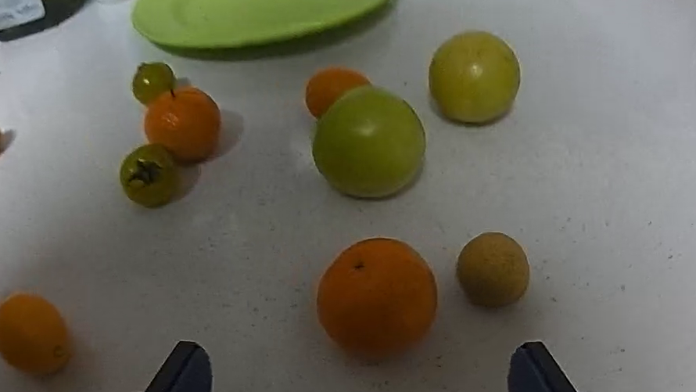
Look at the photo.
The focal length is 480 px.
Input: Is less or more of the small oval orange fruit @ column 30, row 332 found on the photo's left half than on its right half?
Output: more
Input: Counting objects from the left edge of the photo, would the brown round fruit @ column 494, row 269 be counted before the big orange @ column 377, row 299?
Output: no
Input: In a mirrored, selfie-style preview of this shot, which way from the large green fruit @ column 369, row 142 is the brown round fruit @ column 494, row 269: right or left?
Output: left
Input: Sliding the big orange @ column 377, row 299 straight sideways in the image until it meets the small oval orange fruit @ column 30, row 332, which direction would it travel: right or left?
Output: left
